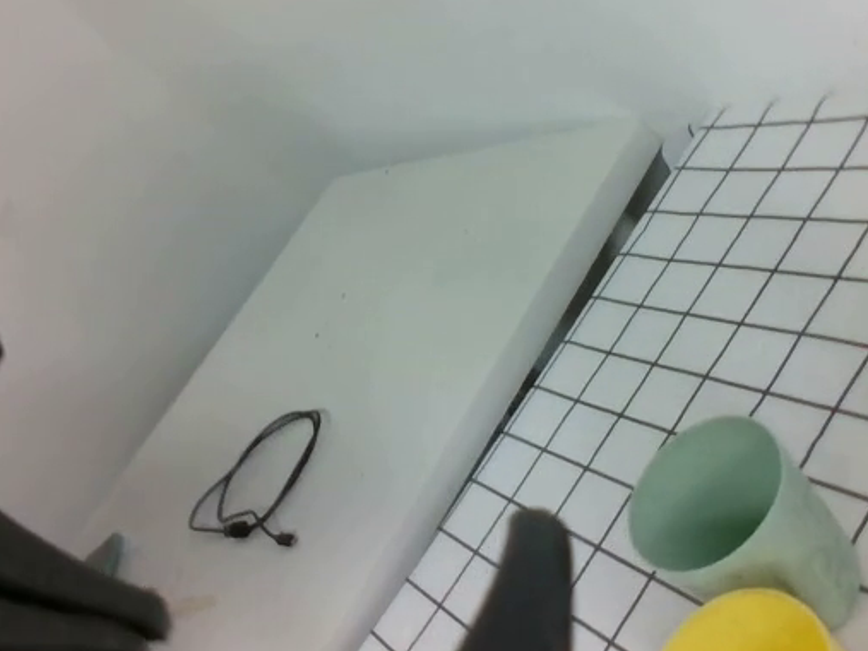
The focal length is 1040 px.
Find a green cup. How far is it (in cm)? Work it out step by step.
Pixel: (726, 516)
Endpoints: (685, 588), (811, 488)
Apparent span = sqrt((811 - 685)^2 + (588 - 488)^2) = 161 px
Actual span: about 6.6 cm
Distance from the camera = focal length * actual span / apparent span = 1040 * 6.6 / 161 = 42.6 cm
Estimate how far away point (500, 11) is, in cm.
79.5
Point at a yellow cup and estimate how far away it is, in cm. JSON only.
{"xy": [754, 645], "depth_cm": 39.3}
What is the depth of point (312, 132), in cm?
119.6
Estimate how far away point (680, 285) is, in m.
0.671
